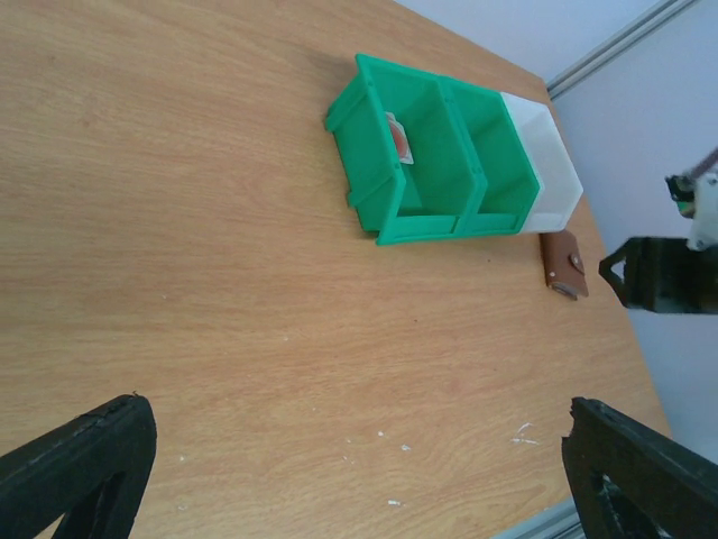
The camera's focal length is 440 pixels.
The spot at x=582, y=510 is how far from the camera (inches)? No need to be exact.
Somewhere near 3 in.
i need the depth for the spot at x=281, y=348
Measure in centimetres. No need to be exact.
The spot at x=281, y=348 sits about 35 cm away.
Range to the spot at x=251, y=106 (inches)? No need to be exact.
I'd estimate 17 in.
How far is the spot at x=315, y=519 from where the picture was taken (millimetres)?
Around 323 mm.
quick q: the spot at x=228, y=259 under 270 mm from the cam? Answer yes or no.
No.
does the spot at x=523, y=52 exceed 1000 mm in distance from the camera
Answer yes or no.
No.
